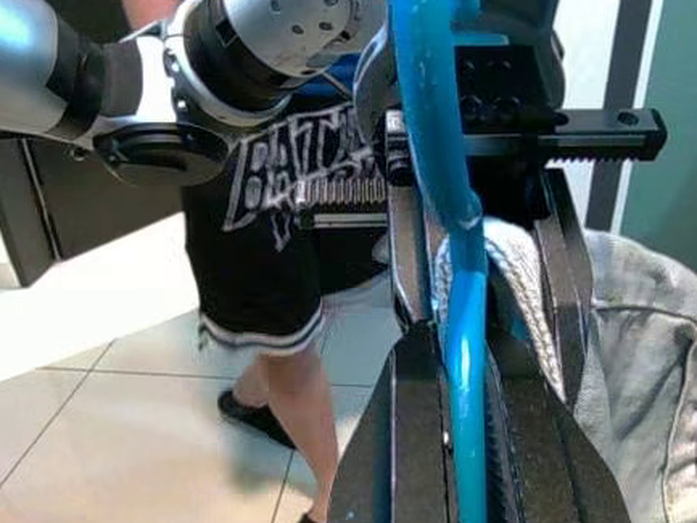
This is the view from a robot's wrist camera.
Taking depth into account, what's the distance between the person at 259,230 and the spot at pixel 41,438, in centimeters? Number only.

71.0

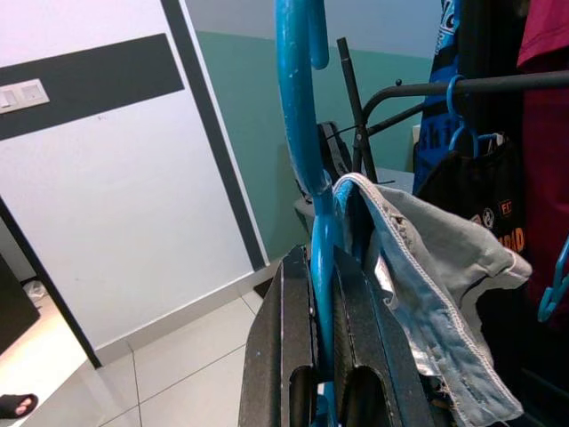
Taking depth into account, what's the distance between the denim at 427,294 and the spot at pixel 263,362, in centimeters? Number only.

8.0

